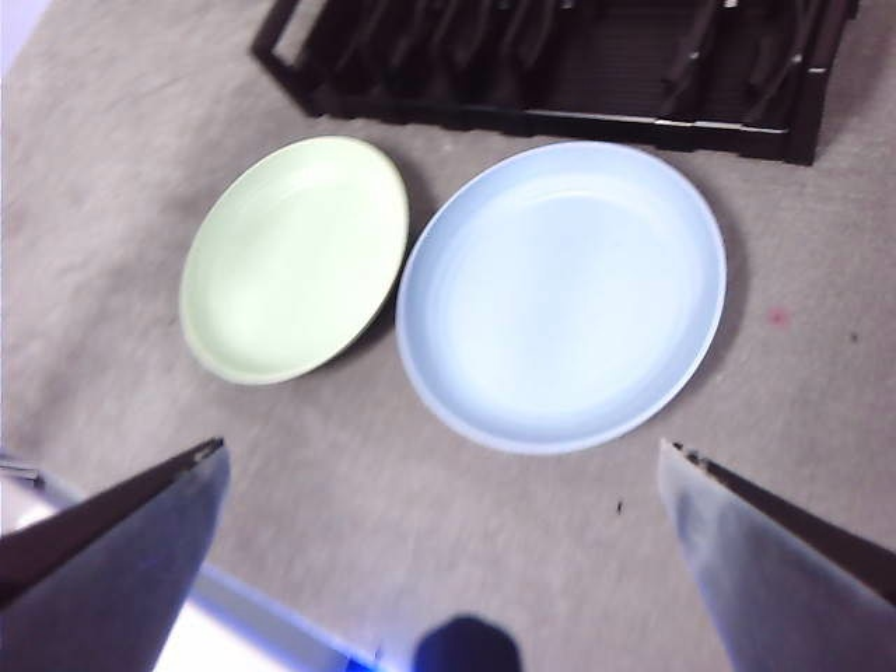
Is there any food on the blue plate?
No, the blue plate is empty.
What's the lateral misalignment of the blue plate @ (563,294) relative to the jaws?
right by 2.6 inches
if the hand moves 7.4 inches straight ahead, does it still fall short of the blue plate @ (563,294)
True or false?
true
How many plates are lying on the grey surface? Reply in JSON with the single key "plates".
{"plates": 2}
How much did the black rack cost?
Can't tell from the photo.
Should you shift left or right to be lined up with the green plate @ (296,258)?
left
